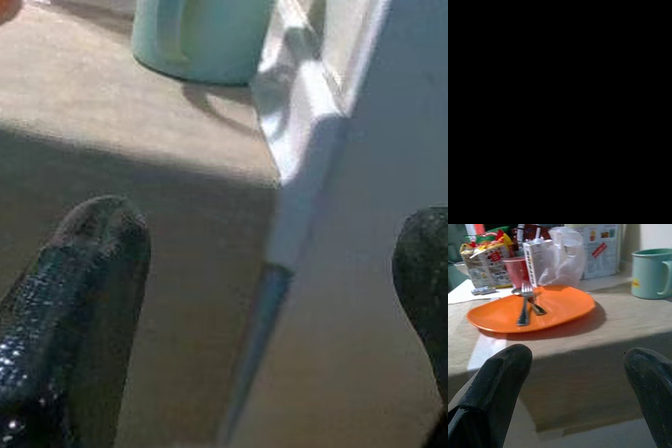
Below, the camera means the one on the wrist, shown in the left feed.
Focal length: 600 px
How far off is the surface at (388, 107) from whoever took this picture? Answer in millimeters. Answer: approximately 209 millimeters
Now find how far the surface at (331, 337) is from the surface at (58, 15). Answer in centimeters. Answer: approximately 26.9 centimeters
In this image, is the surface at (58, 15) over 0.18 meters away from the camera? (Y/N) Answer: Y
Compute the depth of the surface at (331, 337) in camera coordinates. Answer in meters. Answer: approximately 0.269 meters
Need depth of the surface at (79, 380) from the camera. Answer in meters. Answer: approximately 0.063 meters
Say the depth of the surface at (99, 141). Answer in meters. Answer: approximately 0.233 meters
